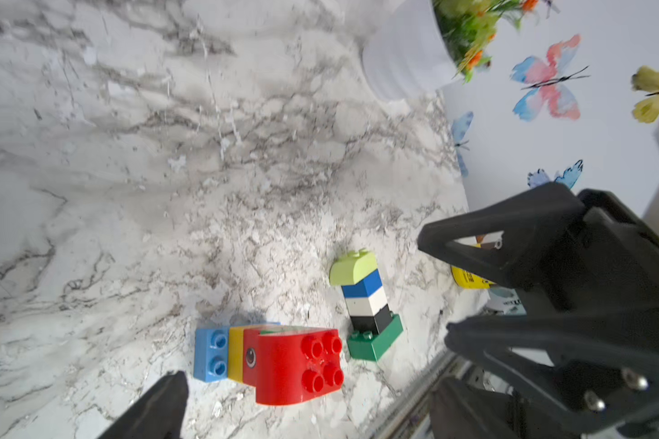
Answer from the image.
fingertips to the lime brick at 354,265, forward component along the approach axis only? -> roughly 194 millimetres
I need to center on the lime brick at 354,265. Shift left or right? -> right
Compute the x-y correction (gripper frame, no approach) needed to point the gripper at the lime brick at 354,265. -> 50 millimetres to the right, then 95 millimetres down
